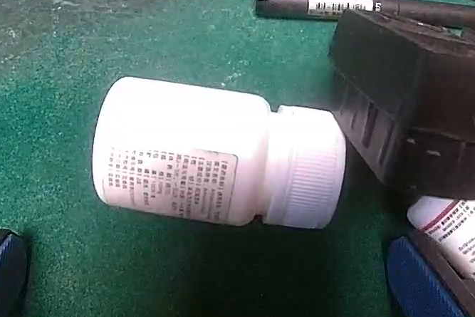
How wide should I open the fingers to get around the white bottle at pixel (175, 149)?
about 3.1 centimeters
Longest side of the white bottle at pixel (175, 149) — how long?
about 5.8 centimeters
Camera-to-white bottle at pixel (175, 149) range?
about 9.6 centimeters
